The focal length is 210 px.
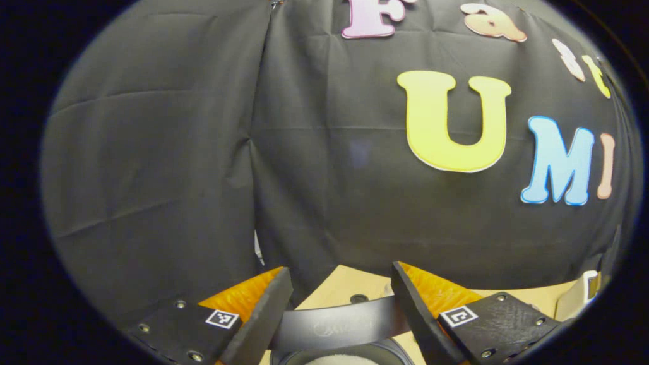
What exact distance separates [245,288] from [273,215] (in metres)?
0.662

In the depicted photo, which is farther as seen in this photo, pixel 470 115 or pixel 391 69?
pixel 391 69

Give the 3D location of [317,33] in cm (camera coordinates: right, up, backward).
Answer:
(-4.0, 62.7, -55.2)

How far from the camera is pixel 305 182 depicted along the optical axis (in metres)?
0.691

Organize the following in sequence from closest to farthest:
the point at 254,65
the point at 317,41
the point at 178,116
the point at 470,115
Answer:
the point at 470,115 → the point at 178,116 → the point at 317,41 → the point at 254,65

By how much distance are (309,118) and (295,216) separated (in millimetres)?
409

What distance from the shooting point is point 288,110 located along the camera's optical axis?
65.3 cm

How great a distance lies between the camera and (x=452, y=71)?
16.27 inches

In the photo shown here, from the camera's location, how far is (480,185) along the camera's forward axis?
1.487ft

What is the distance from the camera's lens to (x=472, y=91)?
0.405 meters

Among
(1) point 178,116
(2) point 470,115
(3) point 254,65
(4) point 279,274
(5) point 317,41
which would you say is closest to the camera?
(4) point 279,274

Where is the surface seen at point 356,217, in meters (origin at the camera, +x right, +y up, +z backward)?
(0.104, -0.132, -0.650)

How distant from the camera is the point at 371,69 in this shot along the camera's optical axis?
52.1 cm

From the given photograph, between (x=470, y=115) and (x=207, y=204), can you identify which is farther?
(x=207, y=204)

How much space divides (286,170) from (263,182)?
115mm

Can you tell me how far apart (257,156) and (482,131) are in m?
0.763

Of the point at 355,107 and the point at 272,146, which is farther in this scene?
the point at 272,146

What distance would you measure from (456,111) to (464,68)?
0.552 feet

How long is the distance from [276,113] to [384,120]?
38.0 centimetres

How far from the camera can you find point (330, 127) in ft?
2.042

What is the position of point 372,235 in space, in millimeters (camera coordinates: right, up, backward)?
(157, -204, -640)

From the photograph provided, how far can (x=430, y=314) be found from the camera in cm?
6.9

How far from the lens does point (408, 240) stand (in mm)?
588
